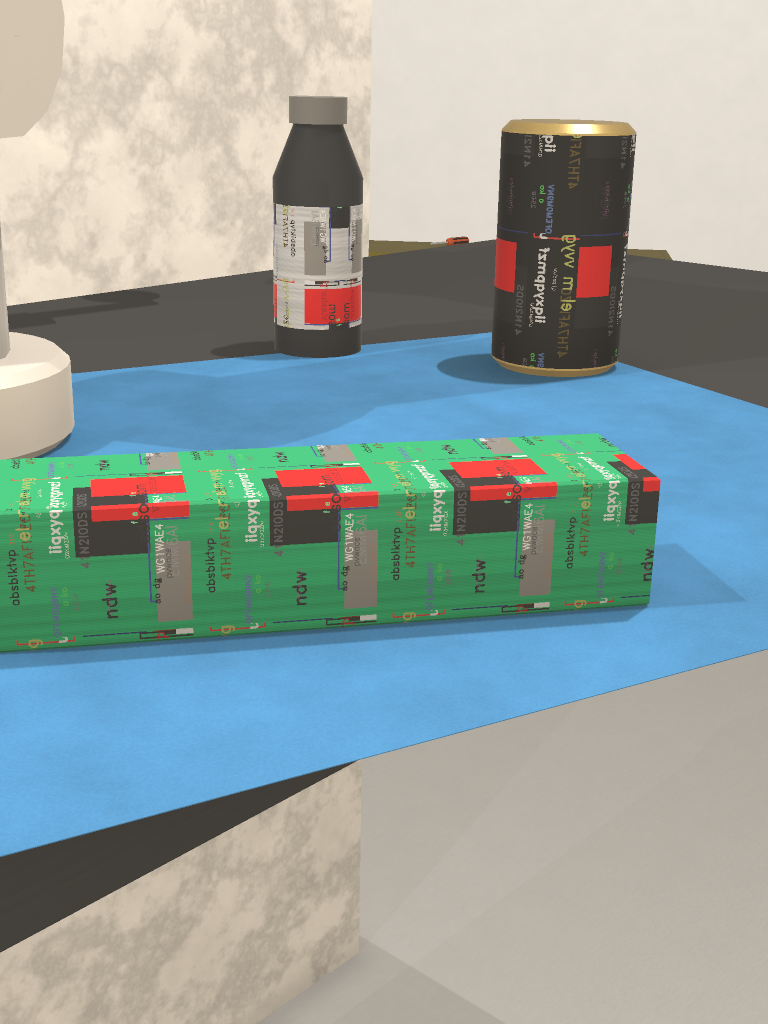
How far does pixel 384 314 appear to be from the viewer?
803 mm

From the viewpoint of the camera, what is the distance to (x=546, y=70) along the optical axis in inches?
111.74

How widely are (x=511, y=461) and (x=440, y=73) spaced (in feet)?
8.77

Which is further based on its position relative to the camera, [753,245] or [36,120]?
[753,245]

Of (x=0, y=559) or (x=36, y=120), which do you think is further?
(x=36, y=120)

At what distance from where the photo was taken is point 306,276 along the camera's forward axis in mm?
667

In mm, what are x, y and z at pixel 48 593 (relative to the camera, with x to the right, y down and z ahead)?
(-87, 21, 334)

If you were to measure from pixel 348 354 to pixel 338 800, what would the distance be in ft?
2.90

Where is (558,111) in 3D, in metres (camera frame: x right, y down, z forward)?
(0.388, -0.890, 2.863)

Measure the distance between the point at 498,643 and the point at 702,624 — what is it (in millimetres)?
61

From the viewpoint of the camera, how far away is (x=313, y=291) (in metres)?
0.67

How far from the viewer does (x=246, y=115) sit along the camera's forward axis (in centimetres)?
113.6

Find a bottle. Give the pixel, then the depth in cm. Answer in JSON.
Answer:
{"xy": [317, 234], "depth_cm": 65.9}

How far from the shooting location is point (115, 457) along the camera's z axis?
370mm

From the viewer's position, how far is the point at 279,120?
1.17m

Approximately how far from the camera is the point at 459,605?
36.1 cm

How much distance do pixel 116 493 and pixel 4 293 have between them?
0.21 meters
